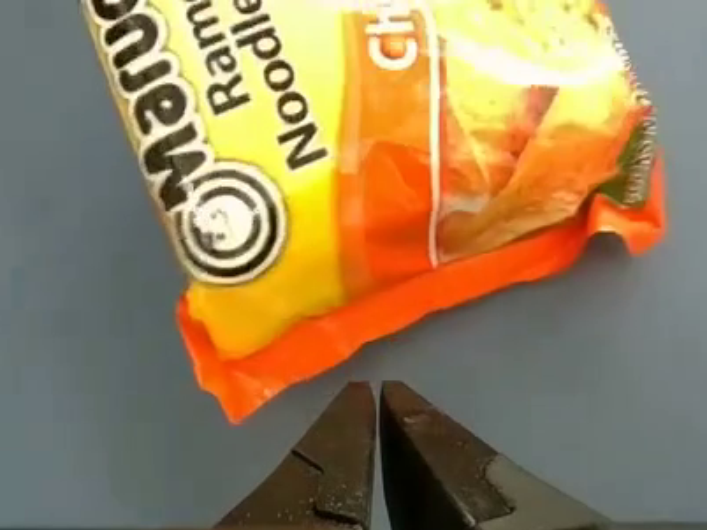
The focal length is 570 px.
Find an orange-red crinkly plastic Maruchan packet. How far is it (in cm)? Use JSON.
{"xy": [394, 147], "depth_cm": 11.3}
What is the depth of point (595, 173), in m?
0.120
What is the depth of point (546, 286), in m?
0.141
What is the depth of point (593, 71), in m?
0.116
